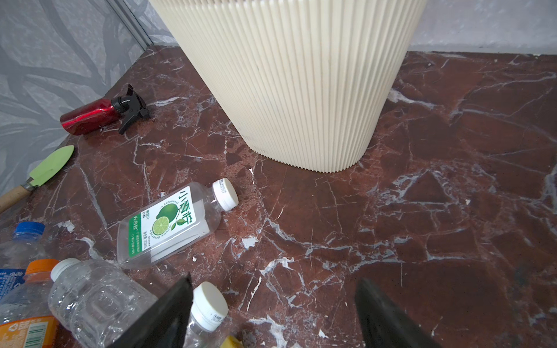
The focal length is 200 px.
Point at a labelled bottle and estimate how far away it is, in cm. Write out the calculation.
Pixel: (178, 219)
Endpoints: (161, 198), (187, 246)
Span in pixels = √((187 − 161)² + (246 − 198)²) = 55 px
Real span ≈ 7.0 cm
Distance = focal length × real span ÷ span in pixels = 200 × 7.0 ÷ 55 = 25.5 cm
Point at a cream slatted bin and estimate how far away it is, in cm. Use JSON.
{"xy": [296, 64], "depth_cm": 13.3}
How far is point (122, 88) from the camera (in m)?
0.514
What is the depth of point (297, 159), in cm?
26.2
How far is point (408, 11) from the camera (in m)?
0.112
